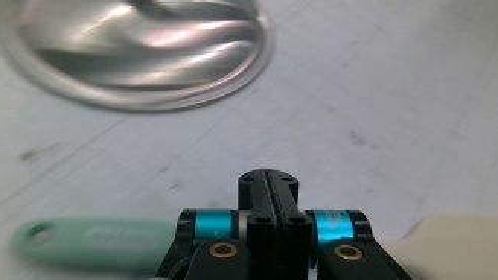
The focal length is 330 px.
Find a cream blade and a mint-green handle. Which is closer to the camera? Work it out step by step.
Cream blade: at (474, 257), depth ≈ 14.0 cm
Mint-green handle: at (93, 239), depth ≈ 11.1 cm
Comparison: 11.1 < 14.0
Answer: mint-green handle
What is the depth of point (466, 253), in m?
0.140
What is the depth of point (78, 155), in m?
0.133
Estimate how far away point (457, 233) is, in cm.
14.5
